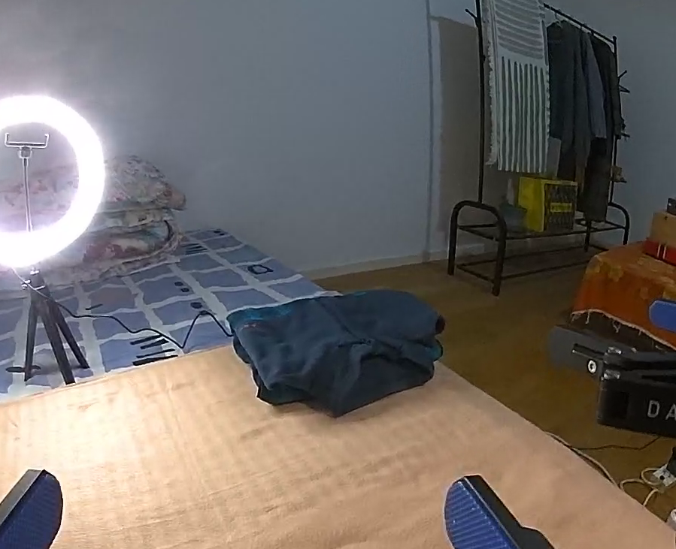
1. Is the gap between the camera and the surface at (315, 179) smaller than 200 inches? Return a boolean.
True
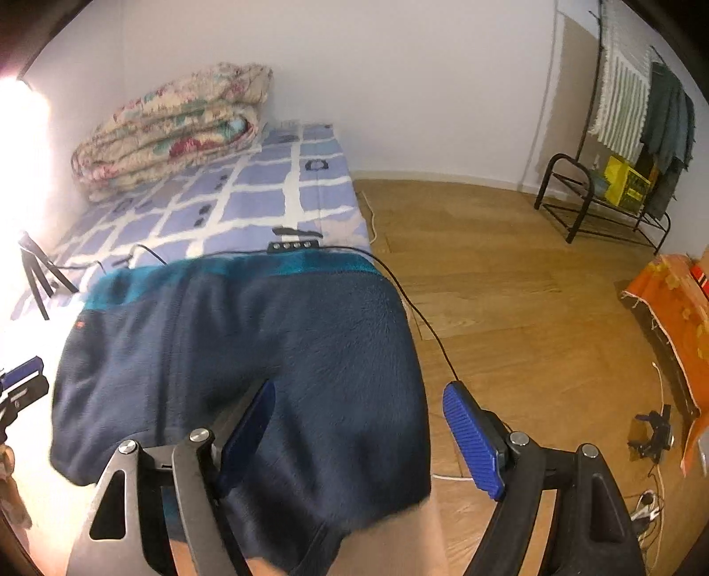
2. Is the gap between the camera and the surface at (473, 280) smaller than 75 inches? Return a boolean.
True
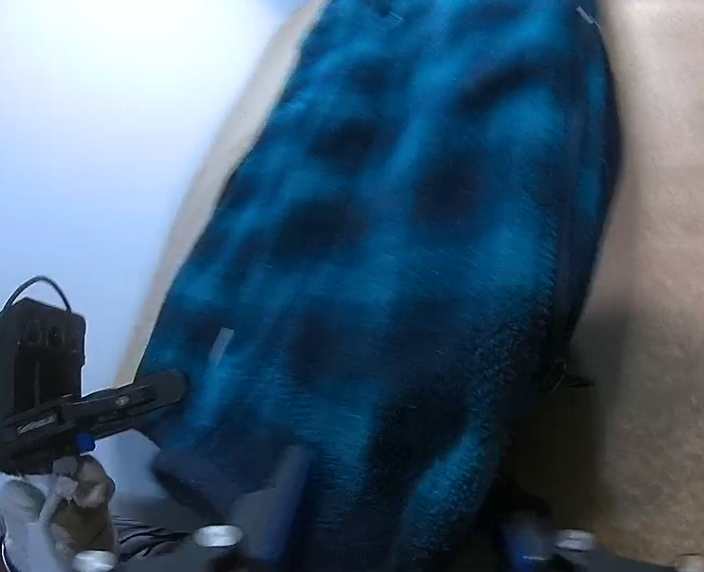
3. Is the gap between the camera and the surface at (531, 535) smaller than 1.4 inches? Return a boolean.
False
